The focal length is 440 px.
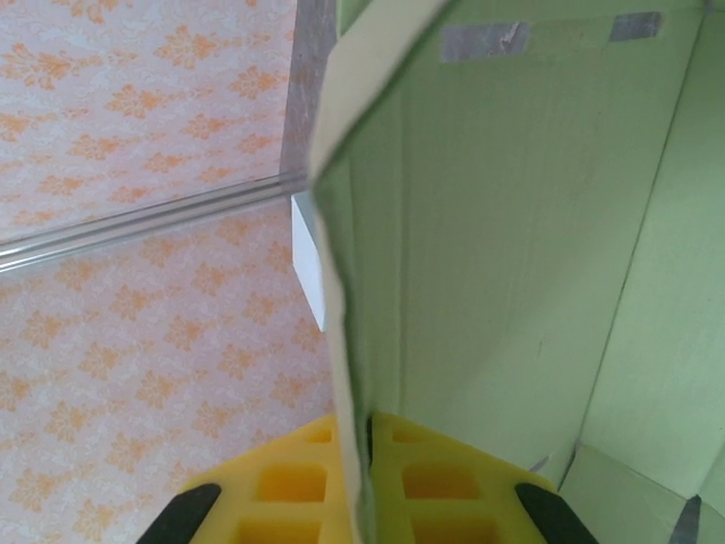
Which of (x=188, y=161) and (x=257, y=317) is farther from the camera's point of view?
(x=257, y=317)

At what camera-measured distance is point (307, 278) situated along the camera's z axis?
1.670ft

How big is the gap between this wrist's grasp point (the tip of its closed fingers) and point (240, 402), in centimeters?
66.1

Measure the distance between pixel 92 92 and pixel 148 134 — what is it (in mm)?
97

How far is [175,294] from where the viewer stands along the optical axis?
71.0 centimetres

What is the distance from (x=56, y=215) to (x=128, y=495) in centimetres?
41.4

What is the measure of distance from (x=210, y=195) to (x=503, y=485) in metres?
0.737

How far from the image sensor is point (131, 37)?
0.375 meters

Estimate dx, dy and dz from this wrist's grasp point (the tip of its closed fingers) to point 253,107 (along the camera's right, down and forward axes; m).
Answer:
(-0.139, -0.231, 0.443)

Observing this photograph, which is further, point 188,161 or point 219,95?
point 188,161

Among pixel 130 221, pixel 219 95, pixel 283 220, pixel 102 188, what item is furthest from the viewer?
pixel 283 220

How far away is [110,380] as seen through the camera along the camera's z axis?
661 mm

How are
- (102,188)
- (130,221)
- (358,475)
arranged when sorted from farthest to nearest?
(130,221)
(102,188)
(358,475)

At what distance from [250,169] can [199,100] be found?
0.216 m

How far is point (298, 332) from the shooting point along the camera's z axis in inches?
29.29

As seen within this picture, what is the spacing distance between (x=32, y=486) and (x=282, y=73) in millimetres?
649

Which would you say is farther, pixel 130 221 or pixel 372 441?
pixel 130 221

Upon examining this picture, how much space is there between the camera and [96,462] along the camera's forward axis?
0.633 metres

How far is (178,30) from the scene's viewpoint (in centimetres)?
38.4

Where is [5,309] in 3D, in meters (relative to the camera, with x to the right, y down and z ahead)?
(-0.534, 0.061, 0.647)

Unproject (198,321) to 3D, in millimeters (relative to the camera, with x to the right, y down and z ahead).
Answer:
(-270, 85, 710)

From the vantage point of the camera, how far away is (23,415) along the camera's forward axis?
0.625 meters

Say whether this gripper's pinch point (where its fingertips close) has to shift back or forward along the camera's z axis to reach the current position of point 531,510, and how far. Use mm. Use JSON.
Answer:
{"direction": "back", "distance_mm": 37}

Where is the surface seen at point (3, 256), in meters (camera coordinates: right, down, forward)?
(-0.531, -0.017, 0.641)

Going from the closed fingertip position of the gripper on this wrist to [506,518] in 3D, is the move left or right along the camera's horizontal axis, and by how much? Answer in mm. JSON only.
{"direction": "right", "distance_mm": 17}

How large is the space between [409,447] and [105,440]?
2.374 ft

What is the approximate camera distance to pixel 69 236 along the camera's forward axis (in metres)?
0.666
